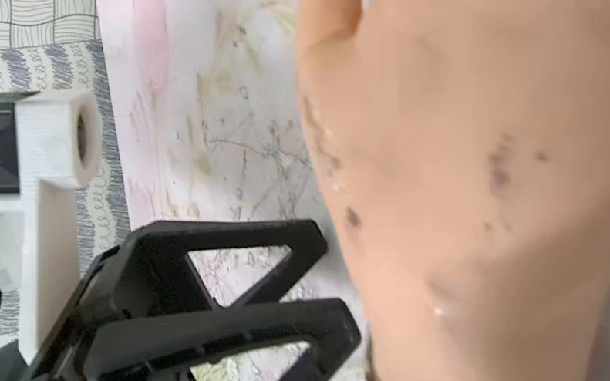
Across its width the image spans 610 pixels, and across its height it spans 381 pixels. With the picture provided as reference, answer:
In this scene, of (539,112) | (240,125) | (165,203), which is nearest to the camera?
(539,112)

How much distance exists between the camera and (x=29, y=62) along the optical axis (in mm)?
619

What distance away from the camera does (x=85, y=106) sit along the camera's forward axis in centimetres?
17.7

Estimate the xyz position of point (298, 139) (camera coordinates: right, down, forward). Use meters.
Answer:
(-0.005, -0.022, 0.240)

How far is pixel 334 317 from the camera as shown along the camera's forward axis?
0.167 meters

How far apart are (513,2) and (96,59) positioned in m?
0.669

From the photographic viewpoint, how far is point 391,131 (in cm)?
12.1

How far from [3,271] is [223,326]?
91 millimetres

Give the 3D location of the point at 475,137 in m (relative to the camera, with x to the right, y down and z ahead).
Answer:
(0.031, -0.010, 0.107)

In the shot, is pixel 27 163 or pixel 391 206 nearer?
pixel 391 206

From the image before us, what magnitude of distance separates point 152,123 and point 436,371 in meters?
0.403

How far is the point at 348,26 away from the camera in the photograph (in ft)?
0.459

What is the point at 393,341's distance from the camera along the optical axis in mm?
127

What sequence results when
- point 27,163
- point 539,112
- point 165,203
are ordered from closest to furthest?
point 539,112
point 27,163
point 165,203

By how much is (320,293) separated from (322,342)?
81 millimetres

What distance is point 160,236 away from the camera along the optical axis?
226mm

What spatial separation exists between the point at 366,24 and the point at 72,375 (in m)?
0.136

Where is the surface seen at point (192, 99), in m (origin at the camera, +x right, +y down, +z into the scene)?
(-0.081, -0.061, 0.359)

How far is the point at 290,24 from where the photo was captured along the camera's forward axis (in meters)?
0.226

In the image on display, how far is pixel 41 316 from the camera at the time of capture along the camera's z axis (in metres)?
0.173

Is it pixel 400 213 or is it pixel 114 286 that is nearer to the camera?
pixel 400 213

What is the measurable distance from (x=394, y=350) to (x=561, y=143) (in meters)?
0.055

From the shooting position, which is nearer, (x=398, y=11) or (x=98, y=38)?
(x=398, y=11)
